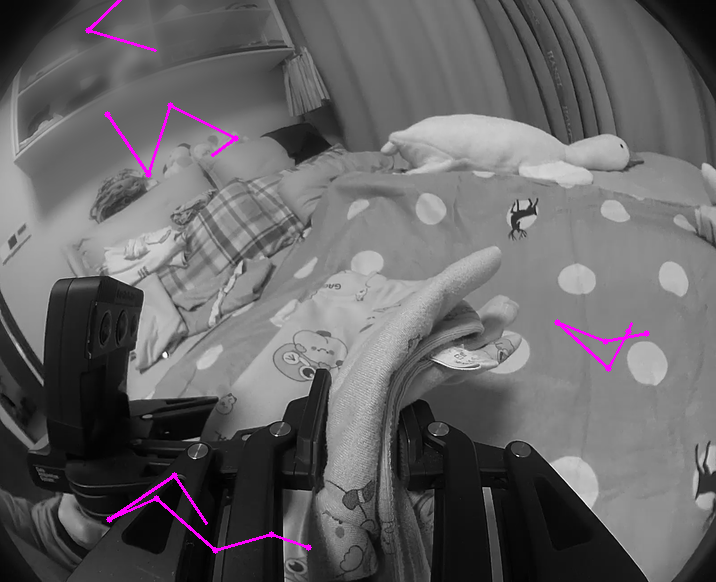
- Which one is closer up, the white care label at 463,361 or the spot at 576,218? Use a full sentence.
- Of the two, the white care label at 463,361 and the spot at 576,218, the one nearest the camera is the white care label at 463,361.
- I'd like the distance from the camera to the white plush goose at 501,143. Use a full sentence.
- From the lens, the white plush goose at 501,143 is about 51.5 cm away.
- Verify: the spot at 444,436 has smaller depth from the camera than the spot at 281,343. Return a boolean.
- true
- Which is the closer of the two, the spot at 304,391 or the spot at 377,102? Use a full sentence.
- Measured from the camera, the closer of the spot at 304,391 and the spot at 377,102 is the spot at 304,391.
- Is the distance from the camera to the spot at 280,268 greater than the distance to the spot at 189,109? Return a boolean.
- false
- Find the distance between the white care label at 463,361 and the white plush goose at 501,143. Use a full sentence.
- The white plush goose at 501,143 lies at a distance from the white care label at 463,361 of about 66.2 cm.
